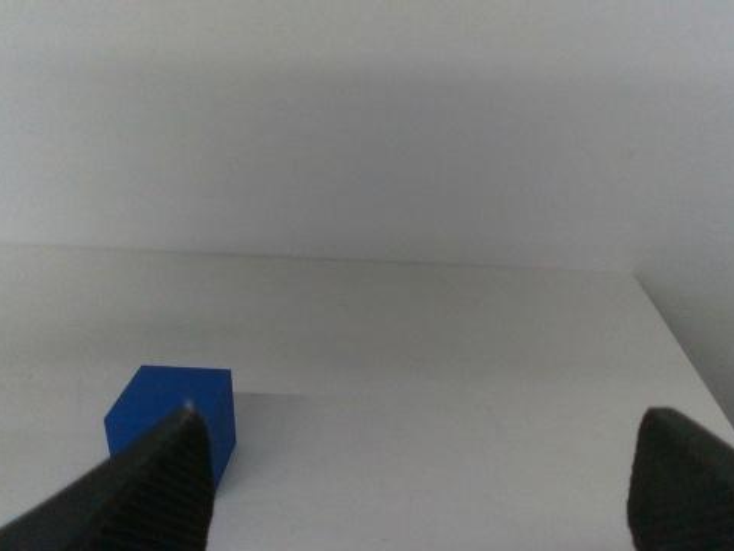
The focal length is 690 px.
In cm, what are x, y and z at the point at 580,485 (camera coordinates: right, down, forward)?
(12.0, 11.8, 38.8)

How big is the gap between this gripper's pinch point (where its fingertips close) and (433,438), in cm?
31.3

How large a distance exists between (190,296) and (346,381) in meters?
0.18

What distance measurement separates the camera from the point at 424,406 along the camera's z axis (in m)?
0.45

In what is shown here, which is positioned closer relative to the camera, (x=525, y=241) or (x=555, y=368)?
(x=555, y=368)

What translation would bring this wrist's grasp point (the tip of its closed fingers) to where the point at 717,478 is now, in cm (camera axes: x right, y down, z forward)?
(3.8, -0.6, -2.7)

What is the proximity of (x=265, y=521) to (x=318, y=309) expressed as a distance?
0.24 meters

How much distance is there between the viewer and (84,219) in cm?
66.2

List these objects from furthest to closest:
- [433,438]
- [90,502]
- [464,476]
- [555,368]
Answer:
[555,368]
[433,438]
[464,476]
[90,502]

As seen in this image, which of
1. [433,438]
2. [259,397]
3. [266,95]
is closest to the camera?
[433,438]

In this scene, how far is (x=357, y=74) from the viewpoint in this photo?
589 mm

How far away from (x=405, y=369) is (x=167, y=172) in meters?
0.30

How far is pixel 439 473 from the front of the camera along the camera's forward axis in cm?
39.3

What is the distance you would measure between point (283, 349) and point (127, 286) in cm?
17.5

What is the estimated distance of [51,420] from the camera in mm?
428

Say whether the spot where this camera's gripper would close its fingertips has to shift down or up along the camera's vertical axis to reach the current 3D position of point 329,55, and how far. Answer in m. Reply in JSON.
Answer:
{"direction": "up", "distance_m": 0.217}

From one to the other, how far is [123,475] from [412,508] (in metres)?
0.30

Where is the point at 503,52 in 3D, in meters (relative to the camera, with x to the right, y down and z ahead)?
(0.114, -0.185, 0.575)

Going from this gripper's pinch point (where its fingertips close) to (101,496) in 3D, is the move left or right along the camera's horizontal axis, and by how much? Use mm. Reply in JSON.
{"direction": "left", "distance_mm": 41}

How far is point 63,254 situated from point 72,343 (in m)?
0.18

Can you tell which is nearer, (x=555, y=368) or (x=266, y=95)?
(x=555, y=368)

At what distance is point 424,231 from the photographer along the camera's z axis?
64.7 cm

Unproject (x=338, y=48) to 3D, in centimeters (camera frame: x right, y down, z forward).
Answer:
(-2.4, -19.0, 58.1)

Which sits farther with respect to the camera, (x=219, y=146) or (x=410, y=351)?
(x=219, y=146)

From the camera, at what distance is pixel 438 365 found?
1.642 ft

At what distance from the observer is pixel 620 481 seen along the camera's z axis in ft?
1.28

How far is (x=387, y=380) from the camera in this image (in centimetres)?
48.1
